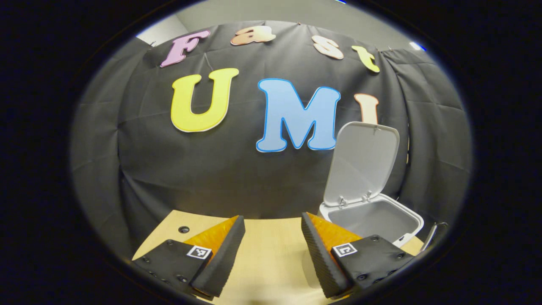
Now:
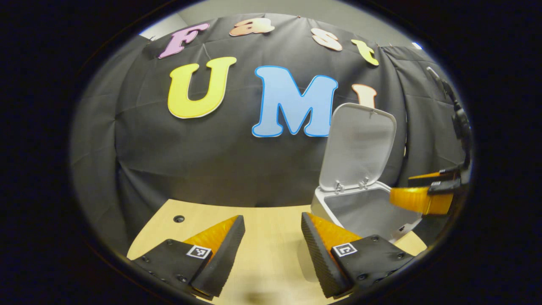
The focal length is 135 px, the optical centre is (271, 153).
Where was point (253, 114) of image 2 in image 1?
[257, 128]
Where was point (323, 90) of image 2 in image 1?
[326, 103]
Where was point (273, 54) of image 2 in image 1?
[275, 65]
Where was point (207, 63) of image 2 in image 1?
[209, 75]
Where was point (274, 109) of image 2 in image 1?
[278, 124]
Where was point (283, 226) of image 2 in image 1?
[288, 237]
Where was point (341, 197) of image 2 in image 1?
[344, 211]
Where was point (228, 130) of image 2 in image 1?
[232, 144]
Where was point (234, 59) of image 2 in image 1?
[237, 71]
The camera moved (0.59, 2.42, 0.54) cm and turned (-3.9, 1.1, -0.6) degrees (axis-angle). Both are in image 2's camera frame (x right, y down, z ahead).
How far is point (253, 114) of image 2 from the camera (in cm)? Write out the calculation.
Same point in image 1: (257, 128)
Lens distortion: too large to triangulate
Depth ≈ 46.4 cm
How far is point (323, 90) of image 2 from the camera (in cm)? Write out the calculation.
Same point in image 1: (326, 103)
Lens distortion: too large to triangulate
Depth ≈ 46.2 cm
